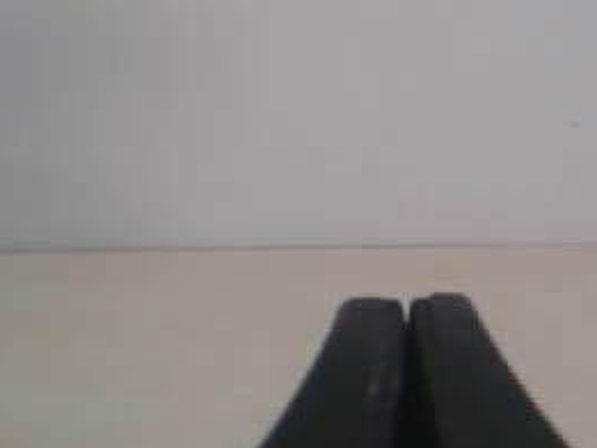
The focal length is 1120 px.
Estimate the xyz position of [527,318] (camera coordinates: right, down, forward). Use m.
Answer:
(0.127, 0.053, 0.632)

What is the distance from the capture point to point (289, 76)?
677mm

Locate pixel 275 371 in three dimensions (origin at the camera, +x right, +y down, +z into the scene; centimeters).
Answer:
(-1.1, 7.5, 60.1)

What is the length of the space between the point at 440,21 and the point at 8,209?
0.297 metres

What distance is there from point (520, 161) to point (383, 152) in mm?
85

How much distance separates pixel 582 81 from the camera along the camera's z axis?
661 mm

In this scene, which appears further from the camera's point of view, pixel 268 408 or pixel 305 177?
pixel 305 177

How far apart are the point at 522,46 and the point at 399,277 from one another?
0.515 feet

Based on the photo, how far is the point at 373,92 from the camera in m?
0.677

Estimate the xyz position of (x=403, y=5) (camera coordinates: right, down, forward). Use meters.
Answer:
(0.061, -0.127, 0.650)

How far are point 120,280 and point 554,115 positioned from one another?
281 mm

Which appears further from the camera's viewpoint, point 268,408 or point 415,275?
point 415,275

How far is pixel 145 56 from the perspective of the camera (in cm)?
67.9

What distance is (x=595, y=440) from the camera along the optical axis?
1.742 ft

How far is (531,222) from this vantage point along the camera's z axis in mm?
707

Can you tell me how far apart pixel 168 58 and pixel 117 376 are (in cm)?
19.1

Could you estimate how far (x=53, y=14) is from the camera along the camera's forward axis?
0.672m

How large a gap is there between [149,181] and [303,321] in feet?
0.472

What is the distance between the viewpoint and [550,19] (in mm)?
645

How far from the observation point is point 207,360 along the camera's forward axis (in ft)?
2.016
